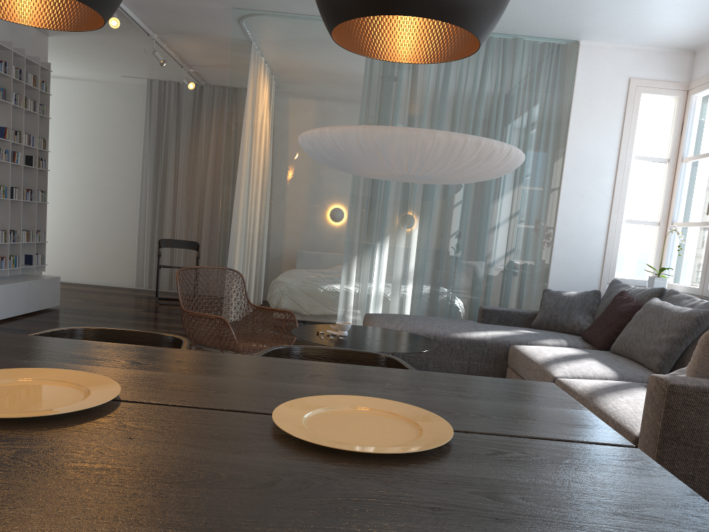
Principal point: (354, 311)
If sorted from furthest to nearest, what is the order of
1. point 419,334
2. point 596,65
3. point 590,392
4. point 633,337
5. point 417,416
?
point 596,65 → point 419,334 → point 633,337 → point 590,392 → point 417,416

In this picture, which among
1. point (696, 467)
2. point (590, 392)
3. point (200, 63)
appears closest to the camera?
point (696, 467)

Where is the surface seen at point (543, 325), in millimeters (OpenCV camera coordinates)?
(1478, 108, 4796)

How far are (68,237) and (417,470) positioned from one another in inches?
341

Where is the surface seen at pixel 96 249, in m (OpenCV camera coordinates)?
(-3.61, -0.88, 8.57)

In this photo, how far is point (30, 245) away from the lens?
6.09 meters

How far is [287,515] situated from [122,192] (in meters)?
8.48

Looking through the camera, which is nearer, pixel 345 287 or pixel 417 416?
pixel 417 416

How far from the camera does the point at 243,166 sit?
17.0 feet

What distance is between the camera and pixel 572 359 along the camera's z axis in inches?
142

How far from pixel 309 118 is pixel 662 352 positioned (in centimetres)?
328

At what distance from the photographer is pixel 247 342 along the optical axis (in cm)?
449

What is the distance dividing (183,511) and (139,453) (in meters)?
0.22

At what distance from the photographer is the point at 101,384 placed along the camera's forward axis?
4.27ft

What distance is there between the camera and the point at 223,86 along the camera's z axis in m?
7.94

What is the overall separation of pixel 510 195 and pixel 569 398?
12.7 ft

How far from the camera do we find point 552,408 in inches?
58.9

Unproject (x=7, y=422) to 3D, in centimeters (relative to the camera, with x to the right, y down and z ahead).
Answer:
(-60, 19, 106)

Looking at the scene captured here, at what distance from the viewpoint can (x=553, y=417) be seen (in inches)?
55.8

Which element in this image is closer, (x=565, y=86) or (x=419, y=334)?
(x=419, y=334)

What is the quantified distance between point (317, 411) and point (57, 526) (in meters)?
0.61

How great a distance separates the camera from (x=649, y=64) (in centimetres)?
506

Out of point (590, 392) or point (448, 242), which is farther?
point (448, 242)
